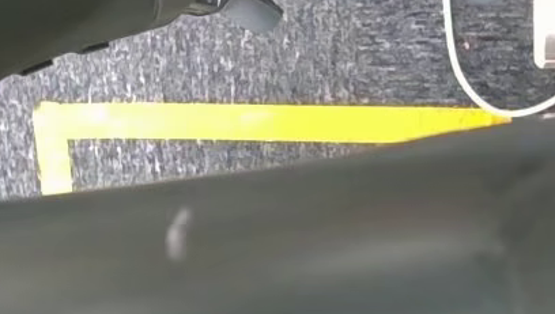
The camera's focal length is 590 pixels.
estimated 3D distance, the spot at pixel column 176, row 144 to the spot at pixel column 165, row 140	1.5 centimetres
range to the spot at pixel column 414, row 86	66.3 centimetres
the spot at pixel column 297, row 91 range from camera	70.0 centimetres
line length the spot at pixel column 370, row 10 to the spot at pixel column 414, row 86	10.0 centimetres
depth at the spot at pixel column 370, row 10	65.5 centimetres
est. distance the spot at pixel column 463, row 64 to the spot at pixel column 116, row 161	44.5 centimetres
